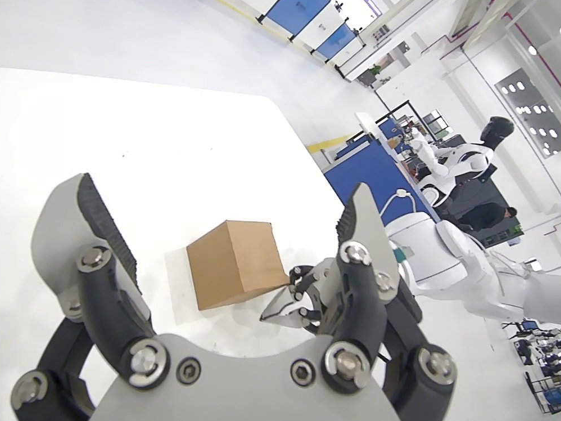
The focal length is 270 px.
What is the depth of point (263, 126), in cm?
70.7
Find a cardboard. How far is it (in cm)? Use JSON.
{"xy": [236, 264], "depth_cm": 28.5}
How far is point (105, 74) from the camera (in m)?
1.404
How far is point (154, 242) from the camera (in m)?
0.321
